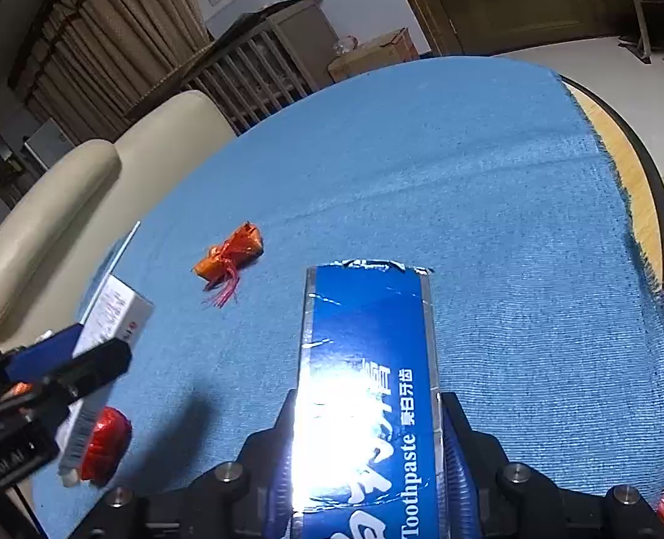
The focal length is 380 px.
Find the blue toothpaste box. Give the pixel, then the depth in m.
column 371, row 390, 0.10 m
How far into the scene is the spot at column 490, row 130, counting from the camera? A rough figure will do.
0.30 m.
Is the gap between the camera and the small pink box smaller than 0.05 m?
I don't see the small pink box anywhere in the frame.
